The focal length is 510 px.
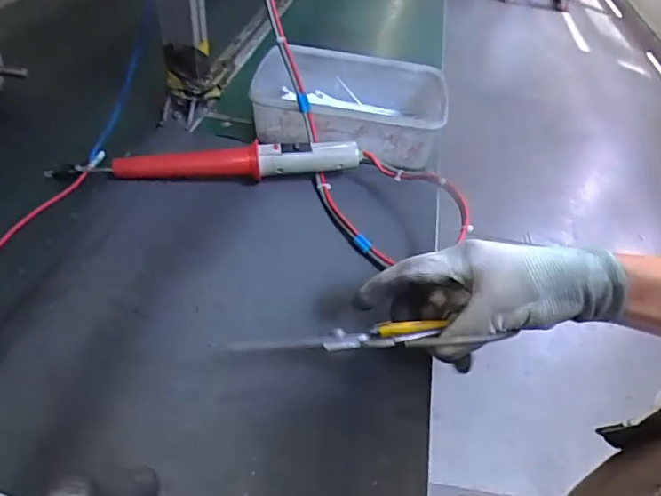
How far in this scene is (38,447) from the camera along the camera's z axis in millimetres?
319

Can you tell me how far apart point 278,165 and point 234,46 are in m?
0.392

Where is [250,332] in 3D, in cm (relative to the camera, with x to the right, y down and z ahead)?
(-6.4, 6.8, 40.7)

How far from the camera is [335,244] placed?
487 millimetres

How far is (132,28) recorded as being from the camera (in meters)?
0.580

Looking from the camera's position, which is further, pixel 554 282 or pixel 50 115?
pixel 50 115

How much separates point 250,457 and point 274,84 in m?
0.506

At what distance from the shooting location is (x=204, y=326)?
0.405 metres

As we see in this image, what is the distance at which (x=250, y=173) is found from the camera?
53.2cm

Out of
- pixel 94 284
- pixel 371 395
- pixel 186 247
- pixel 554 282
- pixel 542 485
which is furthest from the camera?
pixel 542 485

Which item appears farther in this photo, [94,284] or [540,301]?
[94,284]

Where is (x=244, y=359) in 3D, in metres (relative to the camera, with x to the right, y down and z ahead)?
(-0.065, 0.084, 0.384)

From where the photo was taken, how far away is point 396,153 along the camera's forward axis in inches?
22.46

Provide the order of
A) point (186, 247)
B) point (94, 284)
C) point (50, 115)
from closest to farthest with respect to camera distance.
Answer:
point (94, 284) → point (186, 247) → point (50, 115)

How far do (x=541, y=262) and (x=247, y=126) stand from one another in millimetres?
423

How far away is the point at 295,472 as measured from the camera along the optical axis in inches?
12.83

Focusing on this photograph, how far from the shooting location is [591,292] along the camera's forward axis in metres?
0.328

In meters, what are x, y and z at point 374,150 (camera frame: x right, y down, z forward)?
(0.049, -0.109, 0.571)

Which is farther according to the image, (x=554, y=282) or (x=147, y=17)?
(x=147, y=17)

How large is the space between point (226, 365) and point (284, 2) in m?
0.939

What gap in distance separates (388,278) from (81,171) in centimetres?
35.3

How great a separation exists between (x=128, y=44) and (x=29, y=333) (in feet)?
1.227

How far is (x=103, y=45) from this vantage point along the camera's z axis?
0.605m
